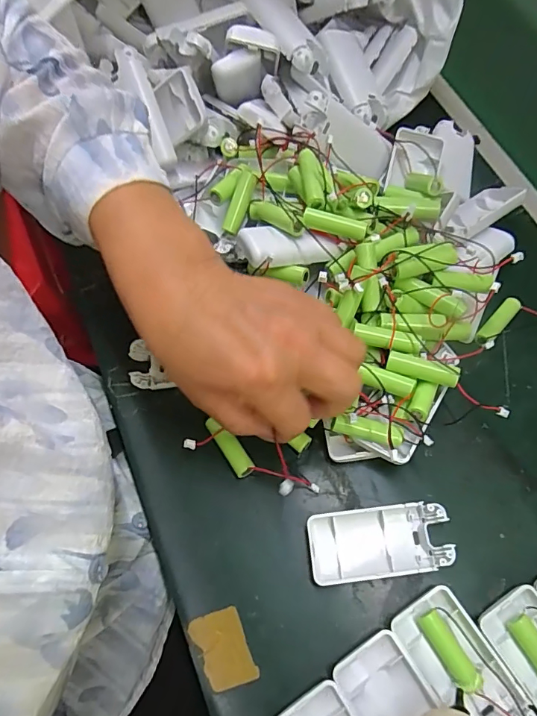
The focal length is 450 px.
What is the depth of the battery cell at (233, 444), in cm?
33.2
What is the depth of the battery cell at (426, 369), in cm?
31.0
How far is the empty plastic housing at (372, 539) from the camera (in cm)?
30.7
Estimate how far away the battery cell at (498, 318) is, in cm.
37.7
